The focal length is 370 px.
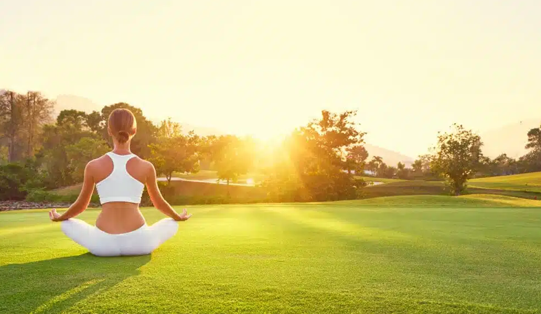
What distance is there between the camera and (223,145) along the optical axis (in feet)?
177

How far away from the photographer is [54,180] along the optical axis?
57857mm

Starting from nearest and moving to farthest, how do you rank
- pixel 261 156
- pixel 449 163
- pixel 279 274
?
pixel 279 274, pixel 449 163, pixel 261 156

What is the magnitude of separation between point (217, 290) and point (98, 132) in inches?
2956

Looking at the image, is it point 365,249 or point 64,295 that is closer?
point 64,295

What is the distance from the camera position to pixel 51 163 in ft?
194

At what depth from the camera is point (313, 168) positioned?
44495 millimetres

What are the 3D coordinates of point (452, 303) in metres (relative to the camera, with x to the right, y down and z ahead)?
(1.50, 1.22, 3.10)

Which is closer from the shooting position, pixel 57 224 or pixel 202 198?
pixel 57 224

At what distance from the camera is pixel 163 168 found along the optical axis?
1853 inches

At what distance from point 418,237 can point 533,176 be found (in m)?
73.6

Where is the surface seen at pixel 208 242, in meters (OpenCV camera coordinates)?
(-1.03, 1.41, 6.15)

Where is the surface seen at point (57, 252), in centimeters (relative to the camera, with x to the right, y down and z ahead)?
(-311, 139, 539)

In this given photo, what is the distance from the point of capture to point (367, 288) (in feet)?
11.3

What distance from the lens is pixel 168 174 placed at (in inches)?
1952

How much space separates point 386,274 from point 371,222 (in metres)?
6.70

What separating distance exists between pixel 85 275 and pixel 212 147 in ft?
163

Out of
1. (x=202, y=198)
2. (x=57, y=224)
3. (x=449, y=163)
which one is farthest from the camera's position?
(x=202, y=198)

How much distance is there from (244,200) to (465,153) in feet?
89.7

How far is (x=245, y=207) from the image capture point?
1937 cm

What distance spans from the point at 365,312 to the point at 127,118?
156 inches

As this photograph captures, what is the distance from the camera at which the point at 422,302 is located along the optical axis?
10.2ft
